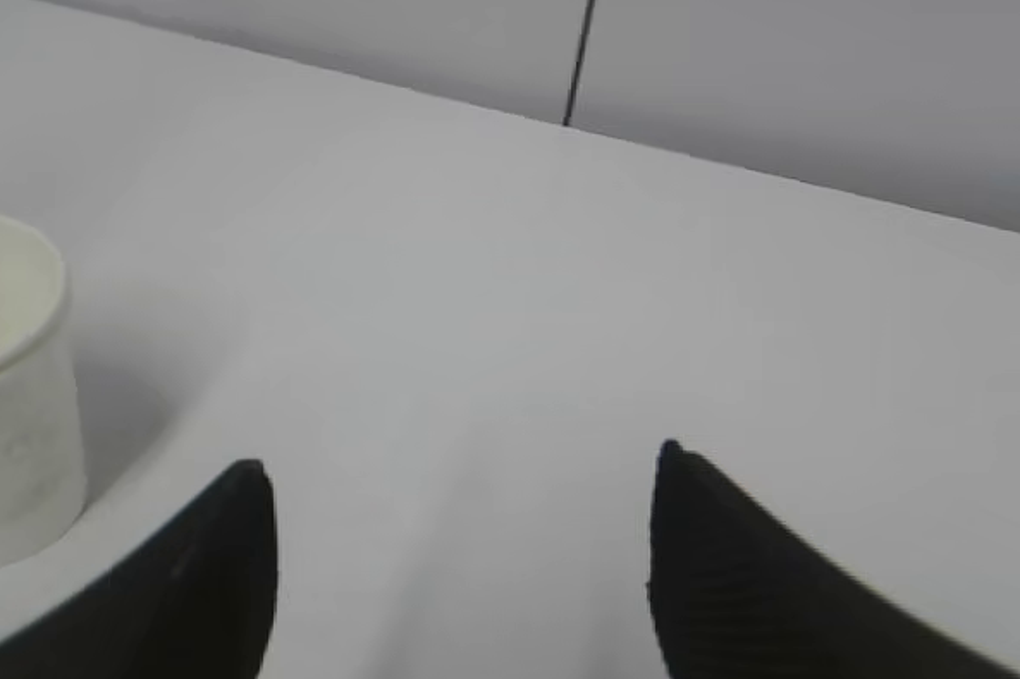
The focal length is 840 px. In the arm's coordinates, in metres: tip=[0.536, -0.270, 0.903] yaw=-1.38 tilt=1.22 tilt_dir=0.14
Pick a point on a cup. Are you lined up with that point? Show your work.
Cup: pixel (0, 442)
Going straight down, the gripper lands: below the picture
Offset right in the picture: about -0.110 m
Offset up in the picture: about 0.077 m
Picture right, in the arm's axes = (cos(yaw), sin(yaw)) = (cos(-1.38), sin(-1.38)) = (0.190, -0.982)
Picture up, in the arm's axes = (-sin(yaw), cos(yaw)) = (0.982, 0.190)
Move = offset right * picture right + offset up * picture up = -0.110 * (0.190, -0.982) + 0.077 * (0.982, 0.190) = (0.055, 0.123) m
New position = tip + move = (0.536, -0.270) + (0.055, 0.123) = (0.591, -0.147) m
Length of the move = sqrt(0.055^2 + 0.123^2) = 0.135 m
Lined up (within 0.02 m)? 0.135 >= 0.02, so no
